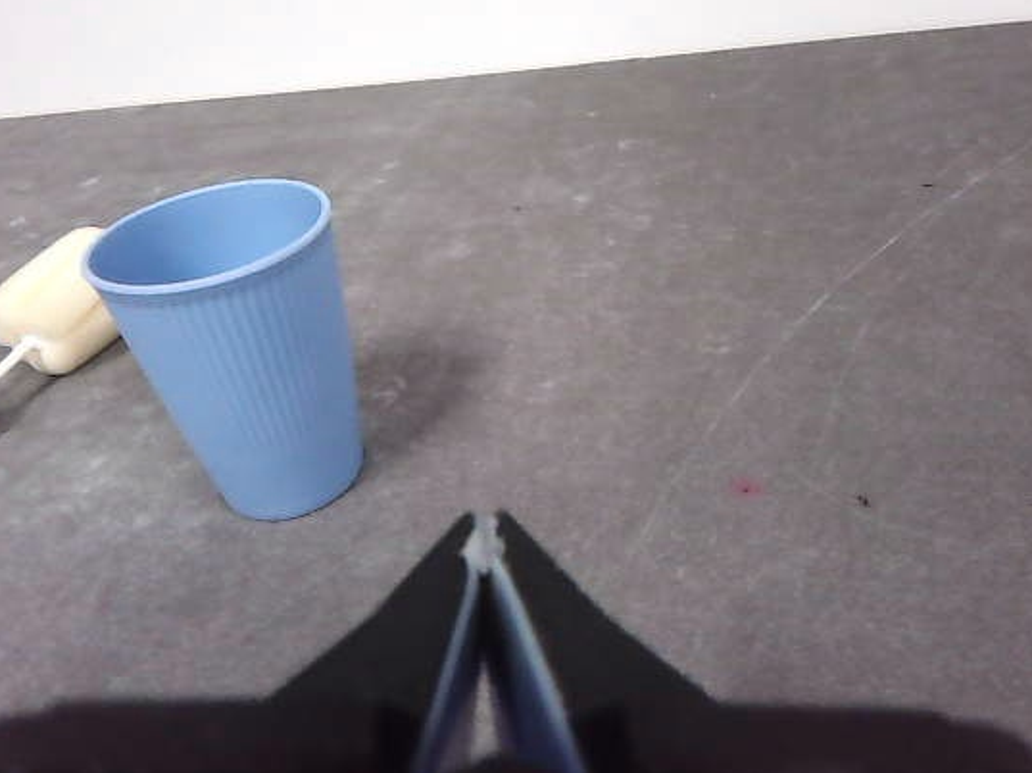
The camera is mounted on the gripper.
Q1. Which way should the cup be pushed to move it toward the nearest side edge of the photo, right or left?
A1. left

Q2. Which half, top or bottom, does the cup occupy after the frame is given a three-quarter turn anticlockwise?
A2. top

